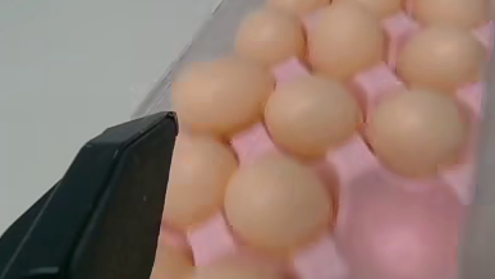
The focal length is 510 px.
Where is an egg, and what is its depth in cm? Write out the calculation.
Location: (219, 95)
Edge pixels: (222, 58), (222, 136)
Apparent size = 136 − 58 = 78 px
Actual size ≈ 3.6 cm
Distance from the camera = focal length × actual size / apparent size = 510 × 3.6 / 78 = 23.5 cm
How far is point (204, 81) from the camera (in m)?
0.220
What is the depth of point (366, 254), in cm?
18.6
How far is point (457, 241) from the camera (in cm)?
17.9
